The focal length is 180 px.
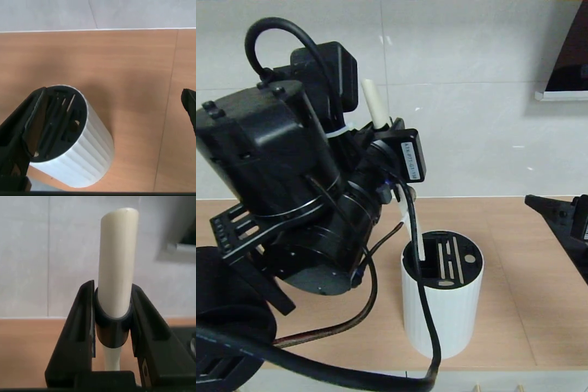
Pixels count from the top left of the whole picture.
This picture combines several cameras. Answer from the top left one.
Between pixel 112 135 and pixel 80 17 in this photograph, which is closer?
pixel 112 135

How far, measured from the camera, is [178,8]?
517 mm

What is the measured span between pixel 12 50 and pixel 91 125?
2.481 feet

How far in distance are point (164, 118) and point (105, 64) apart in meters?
0.285

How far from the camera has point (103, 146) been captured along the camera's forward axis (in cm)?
36.3

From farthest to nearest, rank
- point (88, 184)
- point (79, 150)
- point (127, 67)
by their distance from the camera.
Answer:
point (127, 67), point (88, 184), point (79, 150)

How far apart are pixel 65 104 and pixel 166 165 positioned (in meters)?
0.259

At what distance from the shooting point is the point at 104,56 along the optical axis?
0.650 meters

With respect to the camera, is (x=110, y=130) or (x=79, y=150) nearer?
(x=79, y=150)

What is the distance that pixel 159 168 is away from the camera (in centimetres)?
38.6

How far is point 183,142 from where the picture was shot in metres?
0.402

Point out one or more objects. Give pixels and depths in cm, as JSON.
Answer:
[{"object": "tabletop", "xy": [136, 70], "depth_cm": 56.8}, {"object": "white holder", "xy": [74, 147], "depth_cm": 27.2}]

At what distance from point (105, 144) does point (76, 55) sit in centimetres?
44.2

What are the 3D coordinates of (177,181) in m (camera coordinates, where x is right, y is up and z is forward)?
(0.164, -0.174, 0.361)

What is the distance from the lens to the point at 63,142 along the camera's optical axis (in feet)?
0.902

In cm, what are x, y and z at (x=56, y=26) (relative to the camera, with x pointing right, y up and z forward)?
(-17.6, 30.3, 75.7)

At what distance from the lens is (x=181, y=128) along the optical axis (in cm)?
42.4

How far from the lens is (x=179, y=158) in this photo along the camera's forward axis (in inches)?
15.18
